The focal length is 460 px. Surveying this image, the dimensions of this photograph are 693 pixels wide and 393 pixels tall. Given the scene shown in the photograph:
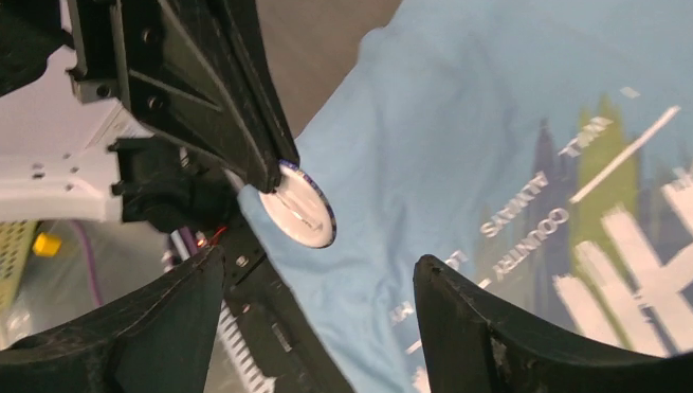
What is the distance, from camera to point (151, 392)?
8.5 centimetres

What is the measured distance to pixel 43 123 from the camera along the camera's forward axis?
0.681m

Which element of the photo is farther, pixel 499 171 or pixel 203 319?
pixel 499 171

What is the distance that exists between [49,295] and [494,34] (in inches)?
29.60

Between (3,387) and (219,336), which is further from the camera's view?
(219,336)

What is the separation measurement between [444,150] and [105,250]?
52.6 centimetres

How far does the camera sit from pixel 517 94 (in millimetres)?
410

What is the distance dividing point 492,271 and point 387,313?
0.101 metres

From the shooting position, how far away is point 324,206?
177mm

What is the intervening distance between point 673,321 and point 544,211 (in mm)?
114

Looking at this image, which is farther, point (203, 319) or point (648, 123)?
point (648, 123)

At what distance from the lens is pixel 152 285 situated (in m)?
0.105

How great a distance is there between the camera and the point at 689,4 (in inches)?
14.05

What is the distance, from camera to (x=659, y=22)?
1.197ft

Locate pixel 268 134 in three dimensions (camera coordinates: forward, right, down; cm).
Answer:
(18.2, -3.1, -2.5)

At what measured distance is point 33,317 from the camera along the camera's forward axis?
72.7 cm

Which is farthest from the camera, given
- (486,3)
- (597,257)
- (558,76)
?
(486,3)

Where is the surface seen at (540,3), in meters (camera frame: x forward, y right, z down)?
(0.417, 0.172, -0.172)

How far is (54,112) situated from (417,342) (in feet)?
2.087

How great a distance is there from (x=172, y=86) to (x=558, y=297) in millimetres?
317

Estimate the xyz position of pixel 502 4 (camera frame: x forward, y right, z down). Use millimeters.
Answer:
(435, 145, -179)

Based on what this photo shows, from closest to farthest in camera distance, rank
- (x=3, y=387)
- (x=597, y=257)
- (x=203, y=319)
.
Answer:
(x=3, y=387) → (x=203, y=319) → (x=597, y=257)

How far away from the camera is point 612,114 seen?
0.368 meters
